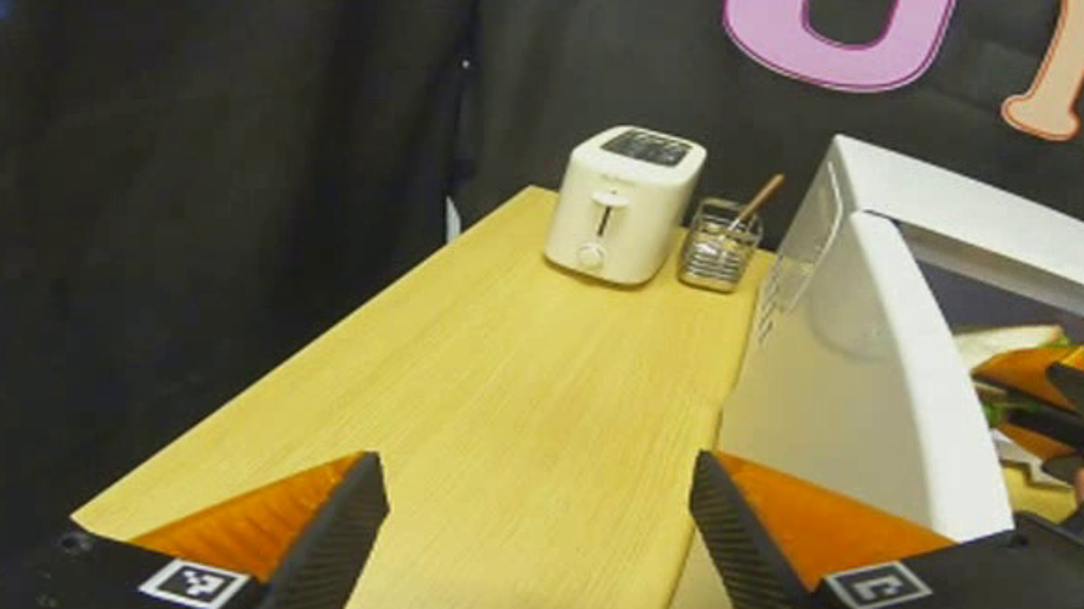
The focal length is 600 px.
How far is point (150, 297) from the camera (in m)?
0.510
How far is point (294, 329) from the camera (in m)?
0.730
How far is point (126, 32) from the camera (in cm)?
38.0
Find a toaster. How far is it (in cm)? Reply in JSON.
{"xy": [630, 174], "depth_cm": 59.1}
